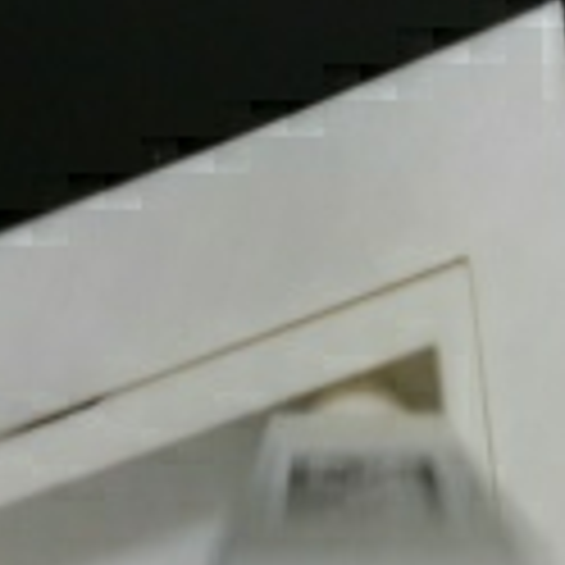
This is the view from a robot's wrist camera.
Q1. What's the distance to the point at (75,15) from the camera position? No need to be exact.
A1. Roughly 16 cm from the viewpoint.

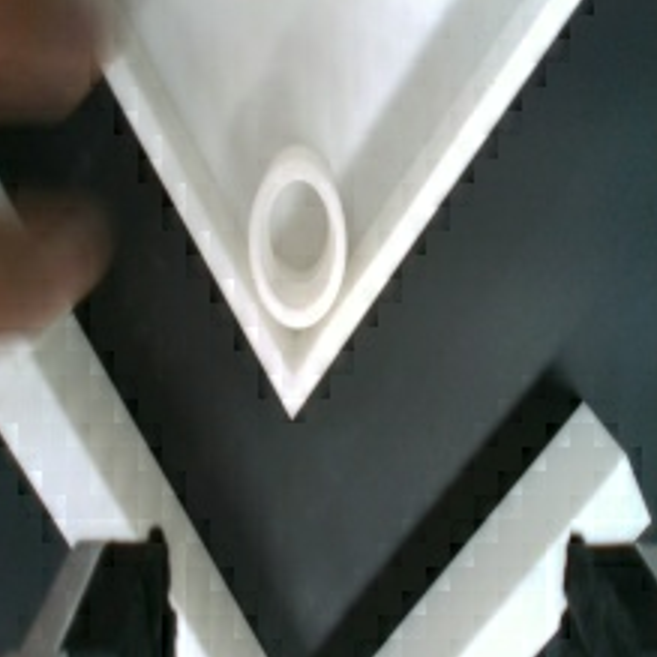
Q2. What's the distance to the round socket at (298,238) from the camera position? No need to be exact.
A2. Roughly 18 cm from the viewpoint.

